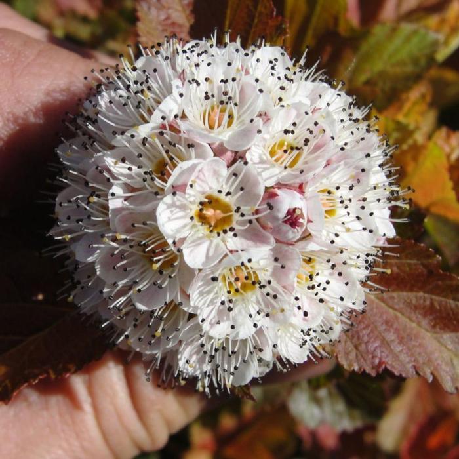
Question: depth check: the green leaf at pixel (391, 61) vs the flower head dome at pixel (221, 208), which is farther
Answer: The green leaf

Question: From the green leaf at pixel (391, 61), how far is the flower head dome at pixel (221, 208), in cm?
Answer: 5.3 centimeters

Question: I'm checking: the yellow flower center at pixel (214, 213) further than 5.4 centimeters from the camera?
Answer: Yep

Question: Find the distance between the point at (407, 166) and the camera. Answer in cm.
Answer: 13.7 centimeters

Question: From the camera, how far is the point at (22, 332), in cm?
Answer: 12.7 centimeters

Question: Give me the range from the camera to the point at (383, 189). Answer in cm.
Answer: 11.7 centimeters

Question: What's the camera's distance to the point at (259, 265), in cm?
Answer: 10.8 centimeters

